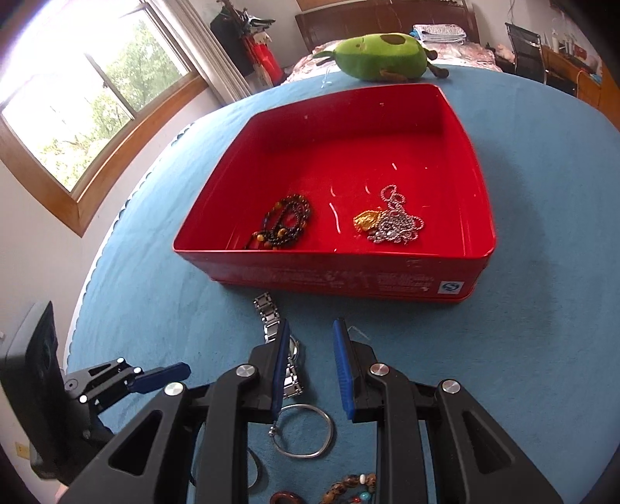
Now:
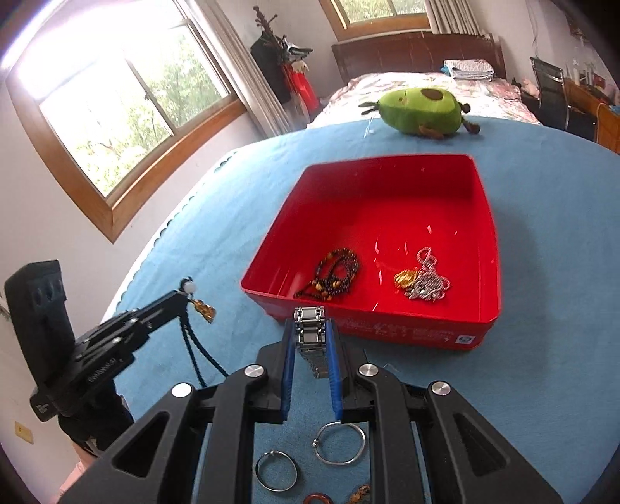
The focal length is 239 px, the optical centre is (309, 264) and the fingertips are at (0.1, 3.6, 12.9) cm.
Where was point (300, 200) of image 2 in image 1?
[243, 151]
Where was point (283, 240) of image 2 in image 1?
[224, 194]
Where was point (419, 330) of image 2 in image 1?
[386, 277]
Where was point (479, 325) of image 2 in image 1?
[468, 264]
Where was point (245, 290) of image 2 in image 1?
[178, 251]
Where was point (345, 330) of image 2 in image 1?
[293, 286]
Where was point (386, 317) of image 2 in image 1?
[344, 264]
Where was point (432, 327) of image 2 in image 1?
[403, 272]
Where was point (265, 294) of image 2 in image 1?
[200, 252]
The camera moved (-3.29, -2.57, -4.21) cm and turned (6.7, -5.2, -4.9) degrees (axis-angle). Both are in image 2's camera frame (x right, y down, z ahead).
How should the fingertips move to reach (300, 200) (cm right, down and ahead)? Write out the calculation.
In image 1: (243, 151)
Lens distortion: too large to triangulate
Depth ~ 34.1 cm
Right of the camera ~ -1.3 cm
Down from the camera ~ -9.4 cm
Offset = (right, down, depth) - fingertips = (-1.3, -9.4, 34.1) - (0.1, 3.6, 12.9) = (-1.4, -13.0, 21.2) cm
Would closing now pinch that exact spot? no
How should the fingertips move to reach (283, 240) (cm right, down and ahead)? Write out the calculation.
In image 1: (224, 194)
Lens distortion: too large to triangulate
Depth ~ 31.0 cm
Right of the camera = (x - centre x) * depth / focal length = (283 - 309) * 31.0 / 239 = -3.4 cm
Down from the camera = (y - centre y) * depth / focal length = (240 - 264) * 31.0 / 239 = -3.1 cm
Offset = (right, down, depth) - fingertips = (-3.4, -3.1, 31.0) - (0.1, 3.6, 12.9) = (-3.5, -6.7, 18.1) cm
Would closing now pinch that exact spot? no
